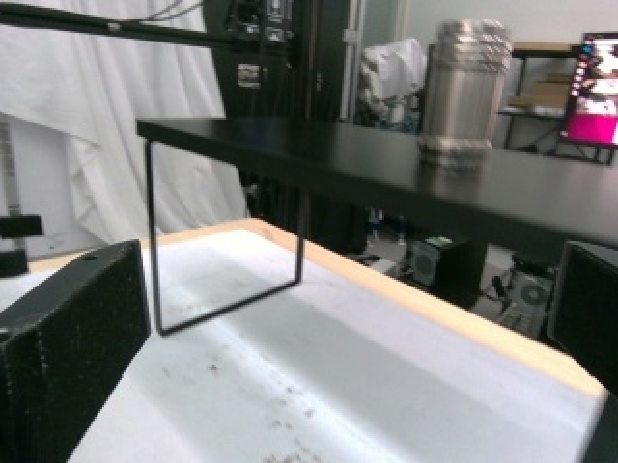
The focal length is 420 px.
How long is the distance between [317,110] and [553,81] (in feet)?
5.254

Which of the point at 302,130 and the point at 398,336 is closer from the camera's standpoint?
the point at 302,130

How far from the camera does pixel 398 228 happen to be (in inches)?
105.80

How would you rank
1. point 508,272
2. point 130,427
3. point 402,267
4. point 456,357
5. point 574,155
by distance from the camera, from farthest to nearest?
point 574,155, point 402,267, point 508,272, point 456,357, point 130,427

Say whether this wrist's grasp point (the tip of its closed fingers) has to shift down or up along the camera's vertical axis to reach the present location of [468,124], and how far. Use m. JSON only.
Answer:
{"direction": "up", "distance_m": 0.067}

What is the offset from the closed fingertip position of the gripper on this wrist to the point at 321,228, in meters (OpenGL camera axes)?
(0.057, 0.021, -2.086)

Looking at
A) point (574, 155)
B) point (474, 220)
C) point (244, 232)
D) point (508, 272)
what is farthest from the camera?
point (574, 155)

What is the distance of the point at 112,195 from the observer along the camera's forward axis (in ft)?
5.737

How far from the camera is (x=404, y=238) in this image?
8.822ft

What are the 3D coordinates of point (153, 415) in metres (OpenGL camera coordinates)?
(-0.123, -0.147, -0.332)

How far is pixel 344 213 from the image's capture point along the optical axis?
2.279m

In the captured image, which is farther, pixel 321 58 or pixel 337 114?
pixel 337 114

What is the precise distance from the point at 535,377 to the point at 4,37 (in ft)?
5.962

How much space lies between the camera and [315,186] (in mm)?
230

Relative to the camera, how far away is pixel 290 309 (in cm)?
50.0

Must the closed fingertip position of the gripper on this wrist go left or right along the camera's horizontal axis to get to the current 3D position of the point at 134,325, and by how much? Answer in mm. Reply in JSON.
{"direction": "left", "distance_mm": 44}

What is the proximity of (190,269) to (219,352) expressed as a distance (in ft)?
0.651

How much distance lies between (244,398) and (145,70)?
177.7 centimetres

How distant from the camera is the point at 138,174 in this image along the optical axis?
1822mm

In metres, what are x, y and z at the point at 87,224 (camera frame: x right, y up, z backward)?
(-0.930, 0.028, -1.758)

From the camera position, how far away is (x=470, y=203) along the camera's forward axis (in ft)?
0.565

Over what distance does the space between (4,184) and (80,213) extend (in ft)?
0.908

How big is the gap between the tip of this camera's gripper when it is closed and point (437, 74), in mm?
174

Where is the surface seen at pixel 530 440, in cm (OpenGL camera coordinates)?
(17.8, -16.8, -33.5)

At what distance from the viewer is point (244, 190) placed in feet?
7.334

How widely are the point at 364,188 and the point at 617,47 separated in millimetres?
1578
